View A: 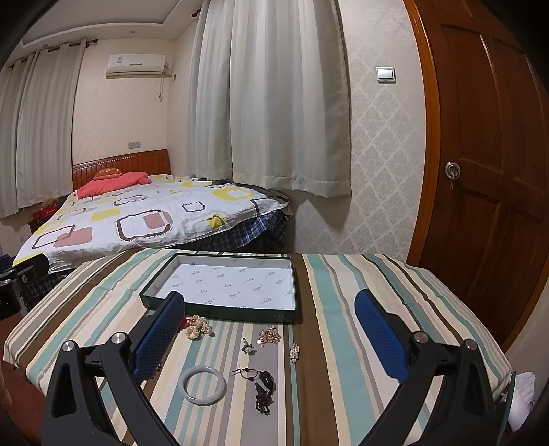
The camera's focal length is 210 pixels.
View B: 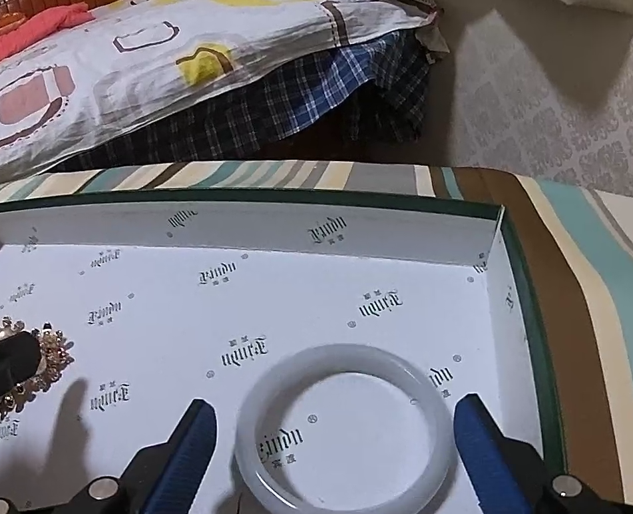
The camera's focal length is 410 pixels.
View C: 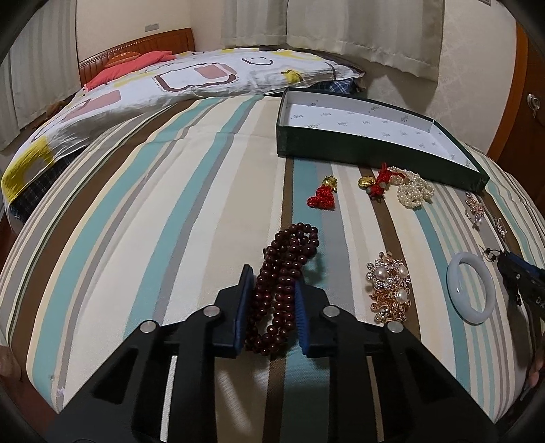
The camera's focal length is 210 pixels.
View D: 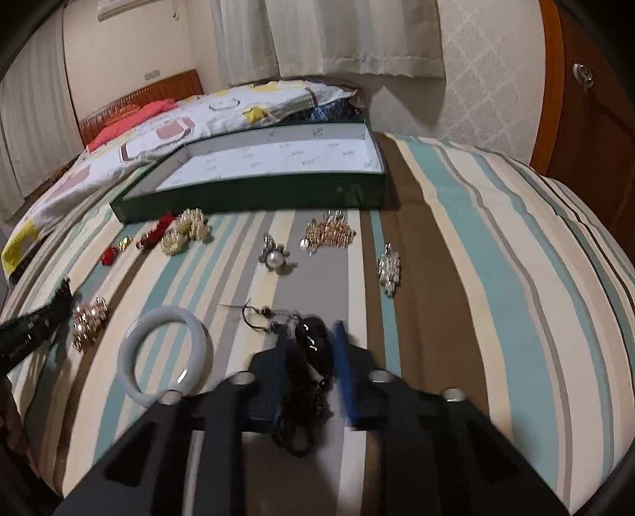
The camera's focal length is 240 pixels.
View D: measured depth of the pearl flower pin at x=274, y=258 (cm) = 16
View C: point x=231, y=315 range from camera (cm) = 8
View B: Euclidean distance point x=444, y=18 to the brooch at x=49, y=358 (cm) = 82
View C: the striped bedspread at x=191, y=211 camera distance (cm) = 16
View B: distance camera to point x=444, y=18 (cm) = 68
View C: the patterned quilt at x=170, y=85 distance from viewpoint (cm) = 46
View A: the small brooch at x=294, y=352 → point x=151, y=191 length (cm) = 157
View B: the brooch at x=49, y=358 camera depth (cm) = 16
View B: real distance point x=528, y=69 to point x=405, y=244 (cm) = 63
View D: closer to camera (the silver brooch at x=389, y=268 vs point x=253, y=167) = silver brooch at x=389, y=268
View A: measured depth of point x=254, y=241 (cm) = 110
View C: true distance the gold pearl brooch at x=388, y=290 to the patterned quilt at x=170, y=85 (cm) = 66
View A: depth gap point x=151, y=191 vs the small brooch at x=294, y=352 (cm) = 113
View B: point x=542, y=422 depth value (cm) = 10
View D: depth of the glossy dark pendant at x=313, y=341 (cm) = 11
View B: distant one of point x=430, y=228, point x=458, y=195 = point x=458, y=195
